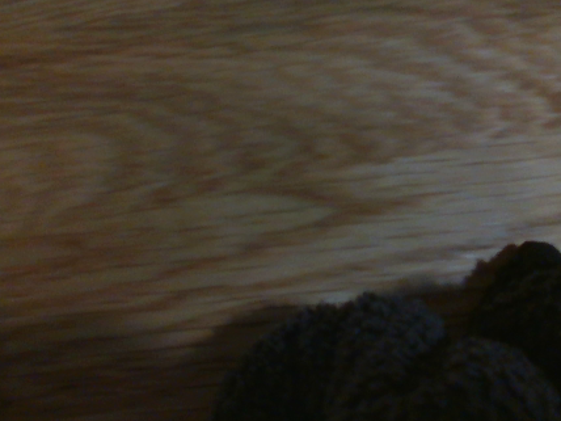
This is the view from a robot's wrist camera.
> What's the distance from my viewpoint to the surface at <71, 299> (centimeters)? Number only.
19.0
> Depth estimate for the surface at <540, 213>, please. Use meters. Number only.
0.205
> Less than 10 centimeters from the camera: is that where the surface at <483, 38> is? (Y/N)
N
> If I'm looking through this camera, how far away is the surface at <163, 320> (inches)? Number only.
7.5
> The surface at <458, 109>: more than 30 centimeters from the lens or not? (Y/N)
N
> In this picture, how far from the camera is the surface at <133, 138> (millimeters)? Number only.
200
